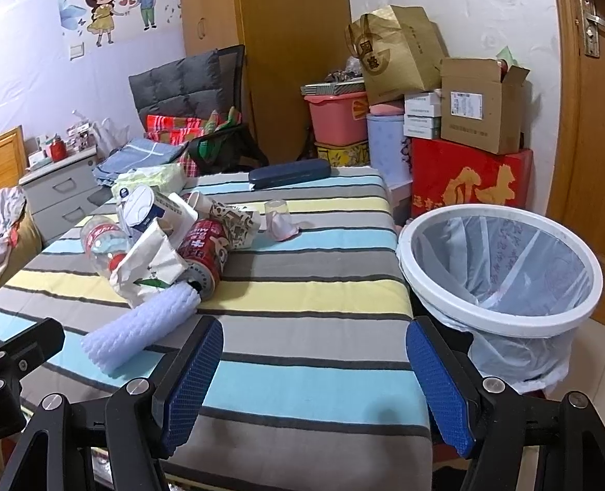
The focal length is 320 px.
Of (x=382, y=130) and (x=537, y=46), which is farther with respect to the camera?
(x=382, y=130)

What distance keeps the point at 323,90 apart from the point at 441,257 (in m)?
0.91

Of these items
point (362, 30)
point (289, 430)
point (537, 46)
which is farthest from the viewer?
point (362, 30)

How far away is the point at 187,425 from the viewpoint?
7.6cm

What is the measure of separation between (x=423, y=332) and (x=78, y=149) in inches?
62.34

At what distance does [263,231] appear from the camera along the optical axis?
15.83 inches

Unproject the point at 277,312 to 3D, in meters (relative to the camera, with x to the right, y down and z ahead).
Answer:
(-0.021, 0.057, 0.264)

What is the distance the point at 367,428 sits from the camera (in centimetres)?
16.2

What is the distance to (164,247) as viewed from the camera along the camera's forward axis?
0.842 feet

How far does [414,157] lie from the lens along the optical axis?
1012mm

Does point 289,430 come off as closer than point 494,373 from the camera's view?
Yes

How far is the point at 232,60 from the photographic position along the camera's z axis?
936 mm

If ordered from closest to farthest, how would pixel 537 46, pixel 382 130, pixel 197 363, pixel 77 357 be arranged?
pixel 197 363, pixel 77 357, pixel 537 46, pixel 382 130

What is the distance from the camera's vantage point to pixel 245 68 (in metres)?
1.02

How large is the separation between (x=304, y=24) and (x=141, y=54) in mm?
994

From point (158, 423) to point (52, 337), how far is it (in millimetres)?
105

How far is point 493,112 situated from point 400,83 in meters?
0.32

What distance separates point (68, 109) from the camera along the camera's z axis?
125.4 cm

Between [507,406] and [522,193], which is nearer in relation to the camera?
[507,406]

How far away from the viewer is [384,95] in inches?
38.97

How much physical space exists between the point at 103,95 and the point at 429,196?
66.42 inches

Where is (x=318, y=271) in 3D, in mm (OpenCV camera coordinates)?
(15, 26, 311)

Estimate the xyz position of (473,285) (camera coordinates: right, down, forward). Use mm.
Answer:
(256, 61, 427)
